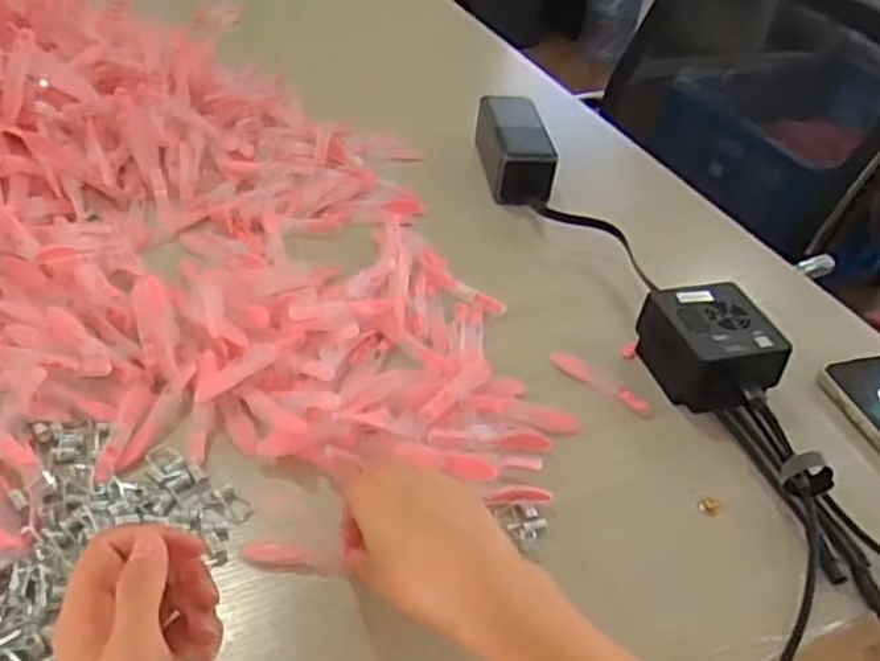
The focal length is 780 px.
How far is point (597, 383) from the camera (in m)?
0.536
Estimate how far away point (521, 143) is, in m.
0.722
